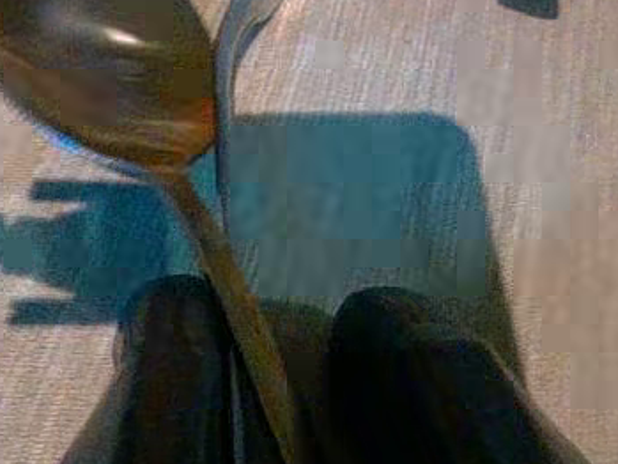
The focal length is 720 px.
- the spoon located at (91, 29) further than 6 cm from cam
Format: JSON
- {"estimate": true}
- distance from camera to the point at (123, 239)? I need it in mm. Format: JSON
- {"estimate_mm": 107}
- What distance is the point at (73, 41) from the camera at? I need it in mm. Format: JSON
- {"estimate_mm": 126}
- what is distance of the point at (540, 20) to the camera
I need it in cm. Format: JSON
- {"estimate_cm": 14.6}
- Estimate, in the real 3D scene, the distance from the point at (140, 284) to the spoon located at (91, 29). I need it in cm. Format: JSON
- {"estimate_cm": 5.3}
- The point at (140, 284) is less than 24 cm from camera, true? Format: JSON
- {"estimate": true}
